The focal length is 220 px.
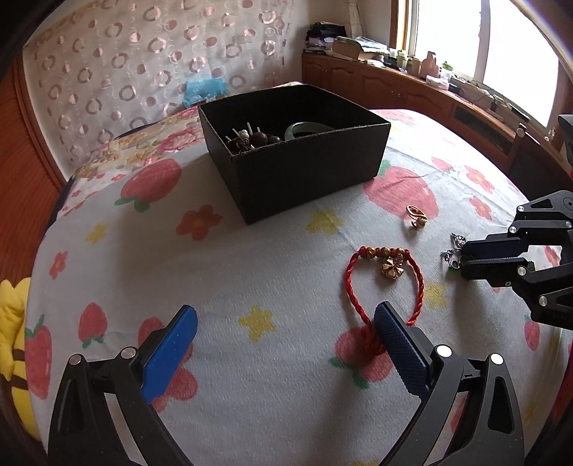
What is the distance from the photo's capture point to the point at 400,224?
15.1cm

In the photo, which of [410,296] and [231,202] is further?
[231,202]

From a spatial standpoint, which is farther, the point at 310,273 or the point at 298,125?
the point at 298,125

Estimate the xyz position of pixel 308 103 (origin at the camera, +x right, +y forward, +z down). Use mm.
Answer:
(25, 208, -155)

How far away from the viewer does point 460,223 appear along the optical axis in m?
0.15

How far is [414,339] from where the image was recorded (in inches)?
2.81

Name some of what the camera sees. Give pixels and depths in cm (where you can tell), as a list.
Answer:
- wooden cabinet (412, 90): 92.9 cm
- yellow plush (11, 344)
- patterned quilt (143, 143): 85.1 cm
- red cord bracelet (385, 283)
- black box (297, 158): 12.7 cm

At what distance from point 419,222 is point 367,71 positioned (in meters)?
1.62

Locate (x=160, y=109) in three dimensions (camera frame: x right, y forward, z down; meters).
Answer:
(-1.058, 1.379, -1.133)

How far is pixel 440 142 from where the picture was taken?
0.817 feet

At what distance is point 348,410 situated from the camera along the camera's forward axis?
8.3 cm

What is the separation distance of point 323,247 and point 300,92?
180mm

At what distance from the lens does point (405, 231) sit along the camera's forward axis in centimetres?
14.7

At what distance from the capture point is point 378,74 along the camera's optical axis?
107.1cm

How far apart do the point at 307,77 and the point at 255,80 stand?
20.35 inches

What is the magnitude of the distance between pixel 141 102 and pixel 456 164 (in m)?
2.03

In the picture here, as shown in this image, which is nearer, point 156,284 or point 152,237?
point 156,284

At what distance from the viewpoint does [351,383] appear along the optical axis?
9.1 cm
